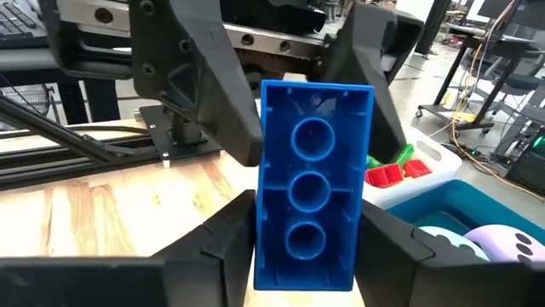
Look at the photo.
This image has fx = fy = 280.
- camera depth of the glossy blue rectangular plastic brick at (311,218): 9.0cm.
- gripper lateral delta to the glossy blue rectangular plastic brick at (311,218): Right 0.2cm.
